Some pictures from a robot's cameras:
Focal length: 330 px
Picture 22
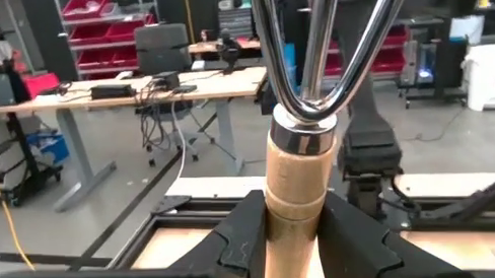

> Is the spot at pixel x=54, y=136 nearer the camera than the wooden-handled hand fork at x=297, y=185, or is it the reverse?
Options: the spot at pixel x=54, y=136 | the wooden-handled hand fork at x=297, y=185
the wooden-handled hand fork at x=297, y=185
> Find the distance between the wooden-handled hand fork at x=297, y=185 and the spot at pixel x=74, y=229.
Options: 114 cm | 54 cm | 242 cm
242 cm
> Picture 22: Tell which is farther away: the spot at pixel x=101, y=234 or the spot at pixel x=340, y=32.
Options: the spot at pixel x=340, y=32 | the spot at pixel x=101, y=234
the spot at pixel x=101, y=234
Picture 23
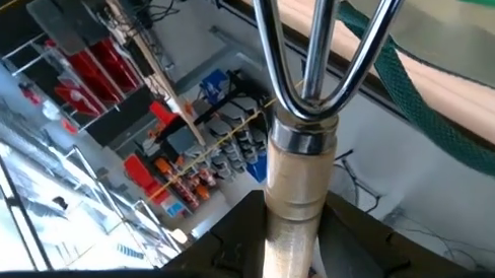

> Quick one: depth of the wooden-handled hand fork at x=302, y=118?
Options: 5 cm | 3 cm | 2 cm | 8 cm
8 cm
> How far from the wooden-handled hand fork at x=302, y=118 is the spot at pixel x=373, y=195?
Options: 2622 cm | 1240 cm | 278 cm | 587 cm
278 cm
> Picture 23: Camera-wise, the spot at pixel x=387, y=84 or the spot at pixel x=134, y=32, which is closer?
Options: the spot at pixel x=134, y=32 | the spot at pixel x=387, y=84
the spot at pixel x=387, y=84
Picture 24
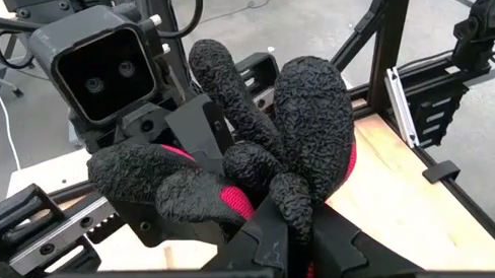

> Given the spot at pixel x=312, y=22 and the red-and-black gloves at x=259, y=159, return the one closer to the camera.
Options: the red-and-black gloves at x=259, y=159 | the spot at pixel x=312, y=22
the red-and-black gloves at x=259, y=159
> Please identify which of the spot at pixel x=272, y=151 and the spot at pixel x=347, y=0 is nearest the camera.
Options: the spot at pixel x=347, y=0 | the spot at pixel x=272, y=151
the spot at pixel x=272, y=151
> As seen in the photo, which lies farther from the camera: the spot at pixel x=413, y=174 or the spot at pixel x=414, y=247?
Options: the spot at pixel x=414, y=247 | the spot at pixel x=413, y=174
the spot at pixel x=413, y=174
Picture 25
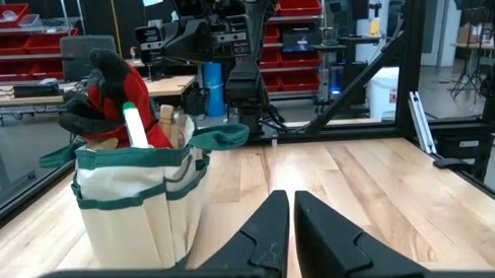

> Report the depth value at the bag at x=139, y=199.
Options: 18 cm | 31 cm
31 cm
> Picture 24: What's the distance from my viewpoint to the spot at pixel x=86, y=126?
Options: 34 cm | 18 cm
18 cm
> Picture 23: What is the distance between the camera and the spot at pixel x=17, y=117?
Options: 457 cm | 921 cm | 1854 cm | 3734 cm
457 cm
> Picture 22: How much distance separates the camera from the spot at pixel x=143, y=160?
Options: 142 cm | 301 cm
301 cm
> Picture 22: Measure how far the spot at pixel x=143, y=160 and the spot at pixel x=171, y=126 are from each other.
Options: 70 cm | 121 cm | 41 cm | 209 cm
41 cm
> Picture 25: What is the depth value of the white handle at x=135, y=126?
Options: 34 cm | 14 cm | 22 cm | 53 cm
34 cm
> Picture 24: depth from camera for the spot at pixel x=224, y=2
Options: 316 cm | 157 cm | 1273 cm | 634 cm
316 cm
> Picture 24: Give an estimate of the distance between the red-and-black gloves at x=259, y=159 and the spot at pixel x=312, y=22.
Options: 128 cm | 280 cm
280 cm
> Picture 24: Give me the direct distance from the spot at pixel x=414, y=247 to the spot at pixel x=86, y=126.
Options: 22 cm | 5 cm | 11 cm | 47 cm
47 cm
